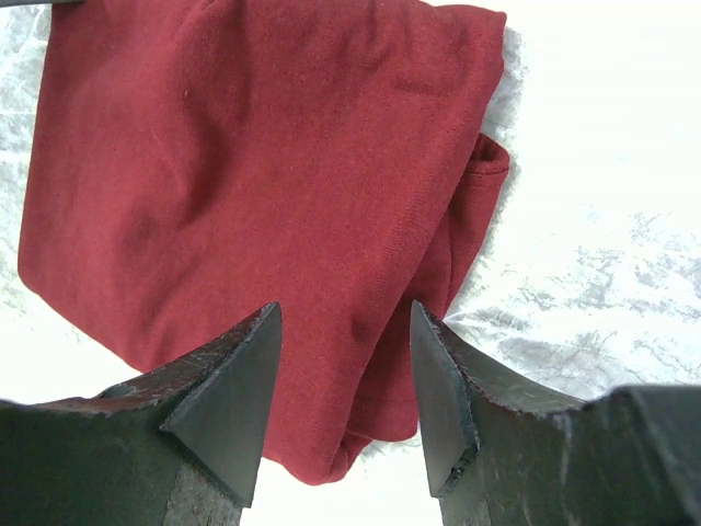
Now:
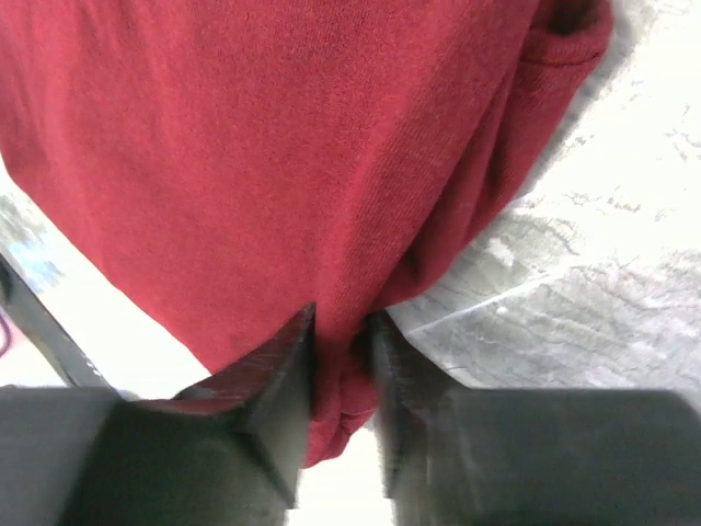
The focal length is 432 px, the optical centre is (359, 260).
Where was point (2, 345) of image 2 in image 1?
out of view
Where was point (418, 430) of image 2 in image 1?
on the gripper
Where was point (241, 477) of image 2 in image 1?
on the gripper
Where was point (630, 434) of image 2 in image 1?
on the gripper
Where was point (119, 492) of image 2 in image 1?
on the gripper
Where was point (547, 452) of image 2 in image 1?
on the gripper
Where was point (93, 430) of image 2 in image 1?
on the gripper
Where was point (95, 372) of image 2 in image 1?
out of view
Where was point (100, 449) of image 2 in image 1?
on the gripper
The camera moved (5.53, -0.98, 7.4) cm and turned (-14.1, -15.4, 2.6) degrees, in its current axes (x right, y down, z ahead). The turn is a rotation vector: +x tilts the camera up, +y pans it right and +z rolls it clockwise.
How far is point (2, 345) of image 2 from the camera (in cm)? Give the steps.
In image 1: out of view, so can't triangulate
Depth ≈ 63.0 cm
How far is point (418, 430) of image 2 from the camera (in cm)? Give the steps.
In image 1: it moves with the camera, so can't triangulate
Depth ≈ 4.4 cm
